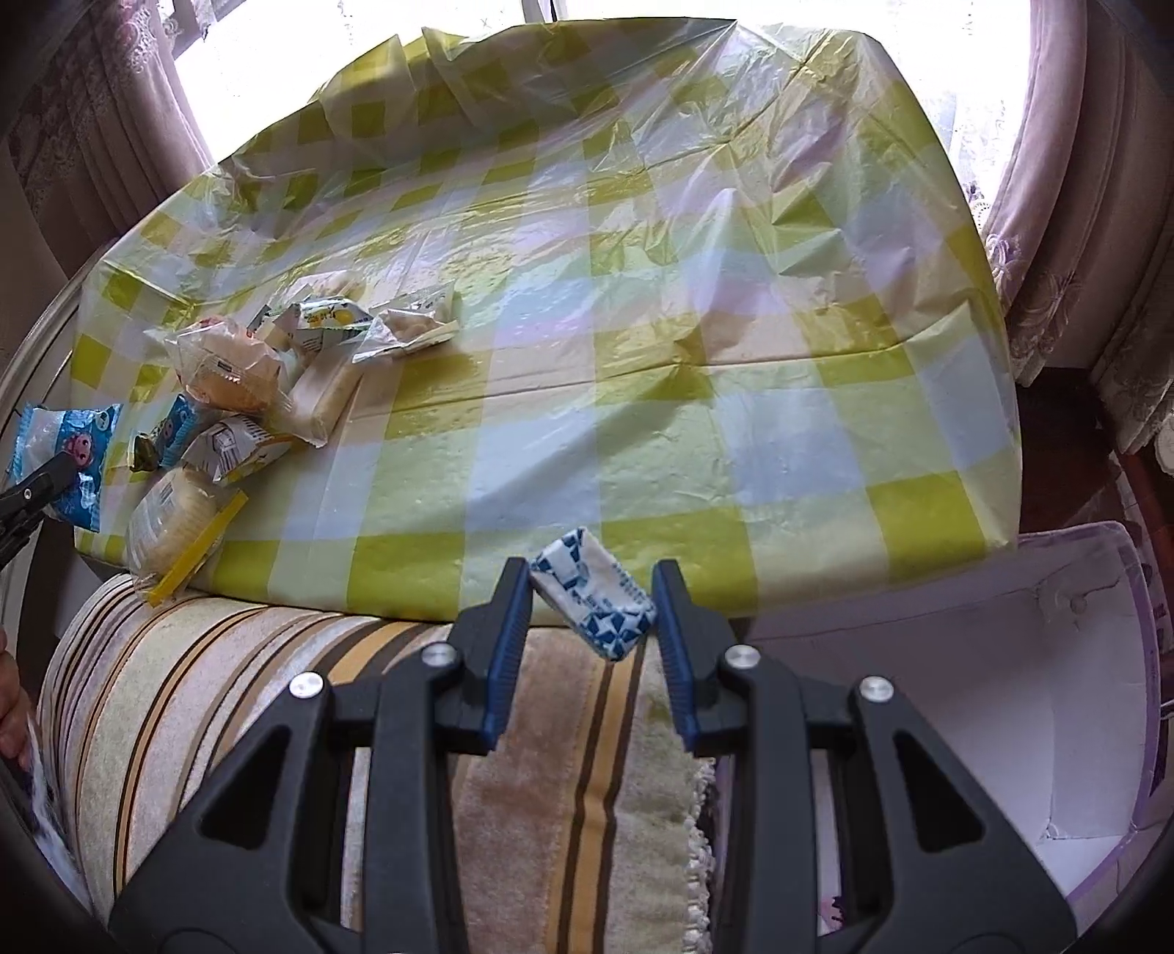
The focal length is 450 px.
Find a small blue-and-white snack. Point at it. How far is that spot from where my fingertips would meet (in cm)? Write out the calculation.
Where the fingertips would meet: pixel (597, 582), depth ~ 12.9 cm
Small blue-and-white snack: pixel (577, 574), depth ~ 11.4 cm
Ahead = object depth - fingertip depth = 11.4 - 12.9 = -1.5 cm
Right of the fingertips ~ -0.5 cm
Down from the fingertips ~ -0.6 cm
Distance = sqrt(ahead**2 + right**2 + down**2) = sqrt((-1.5)**2 + (-0.5)**2 + (-0.6)**2) = 1.7 cm
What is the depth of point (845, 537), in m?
0.15
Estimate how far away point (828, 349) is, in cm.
20.7
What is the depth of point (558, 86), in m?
0.42
